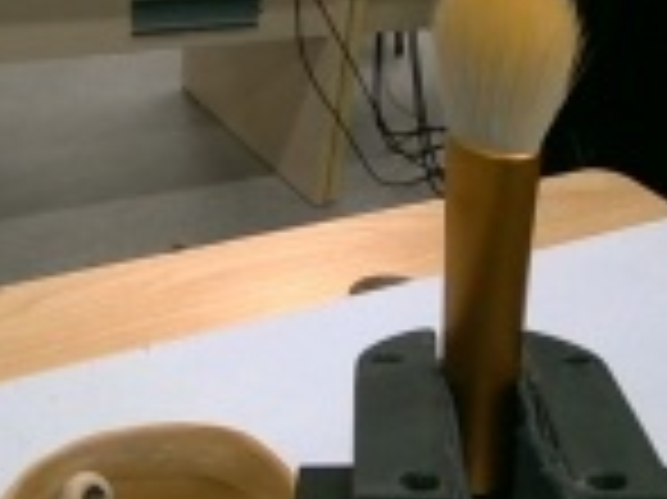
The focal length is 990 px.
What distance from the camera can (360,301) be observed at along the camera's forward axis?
476 millimetres

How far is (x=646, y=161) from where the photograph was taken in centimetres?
155.2

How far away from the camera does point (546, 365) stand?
4.03 inches

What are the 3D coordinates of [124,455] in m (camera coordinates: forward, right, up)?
(0.263, -0.056, -0.056)

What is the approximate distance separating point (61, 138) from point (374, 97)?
615mm

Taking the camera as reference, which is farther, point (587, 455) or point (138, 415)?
point (138, 415)

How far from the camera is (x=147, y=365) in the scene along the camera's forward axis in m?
0.415

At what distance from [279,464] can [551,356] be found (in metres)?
0.167

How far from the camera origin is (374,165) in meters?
1.894

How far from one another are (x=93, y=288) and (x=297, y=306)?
101mm

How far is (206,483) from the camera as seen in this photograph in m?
0.274

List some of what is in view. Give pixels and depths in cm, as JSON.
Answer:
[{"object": "makeup brush", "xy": [492, 242], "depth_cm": 9.2}, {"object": "cup", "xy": [183, 496], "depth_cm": 27.6}]

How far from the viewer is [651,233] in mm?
575

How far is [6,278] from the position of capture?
1551 millimetres

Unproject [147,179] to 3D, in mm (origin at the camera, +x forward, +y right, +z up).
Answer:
(1879, -345, 127)

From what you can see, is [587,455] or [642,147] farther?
[642,147]

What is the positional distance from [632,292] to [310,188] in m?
1.383

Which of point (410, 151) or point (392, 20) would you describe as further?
point (410, 151)
